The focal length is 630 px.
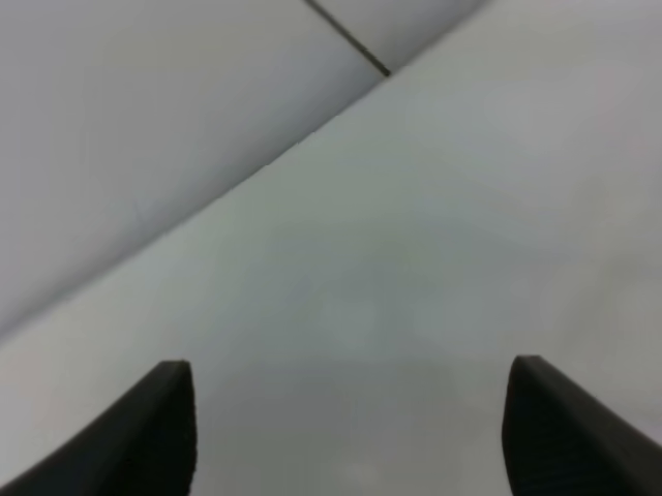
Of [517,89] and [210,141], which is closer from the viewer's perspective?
[517,89]

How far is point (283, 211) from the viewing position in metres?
0.267

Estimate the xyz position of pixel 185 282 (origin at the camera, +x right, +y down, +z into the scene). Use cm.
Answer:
(-7.0, 1.8, 30.4)

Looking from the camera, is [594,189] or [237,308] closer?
[594,189]

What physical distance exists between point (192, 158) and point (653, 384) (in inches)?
9.32

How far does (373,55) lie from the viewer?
0.250 metres

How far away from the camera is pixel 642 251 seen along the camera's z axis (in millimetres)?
166

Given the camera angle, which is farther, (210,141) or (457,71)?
(210,141)

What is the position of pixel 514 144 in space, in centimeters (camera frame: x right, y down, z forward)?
(5.8, -3.1, 19.8)

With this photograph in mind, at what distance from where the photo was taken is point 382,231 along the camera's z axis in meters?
0.228

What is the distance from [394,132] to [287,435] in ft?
0.394

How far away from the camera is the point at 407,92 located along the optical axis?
23.3 centimetres

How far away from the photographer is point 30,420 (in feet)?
1.231

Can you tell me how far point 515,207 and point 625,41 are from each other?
2.16 inches

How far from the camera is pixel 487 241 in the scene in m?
0.198

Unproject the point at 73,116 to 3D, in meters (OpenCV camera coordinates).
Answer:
(-0.135, -0.068, 0.335)

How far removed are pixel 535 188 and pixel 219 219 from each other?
0.156 metres

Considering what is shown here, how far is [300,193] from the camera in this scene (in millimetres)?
262

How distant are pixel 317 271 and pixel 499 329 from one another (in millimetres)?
81

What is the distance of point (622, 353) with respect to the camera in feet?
0.539

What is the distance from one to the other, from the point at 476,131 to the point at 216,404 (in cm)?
15.5
